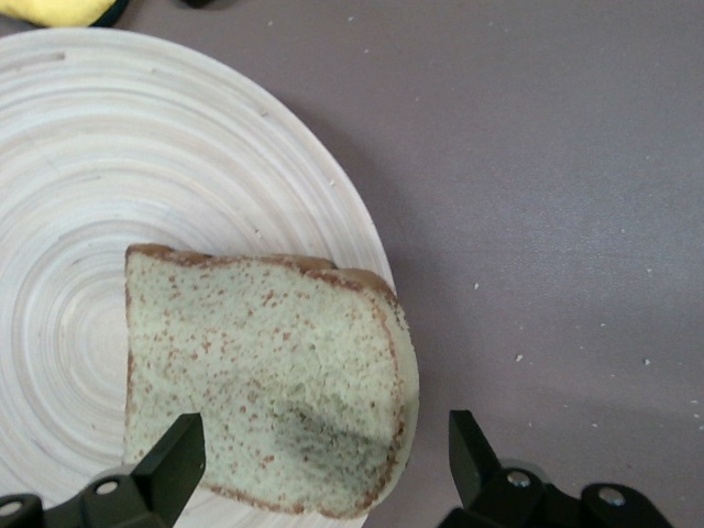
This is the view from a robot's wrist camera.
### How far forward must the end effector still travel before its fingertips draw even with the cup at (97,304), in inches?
I can't tell, because I don't see any cup.

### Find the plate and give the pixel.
(131,153)

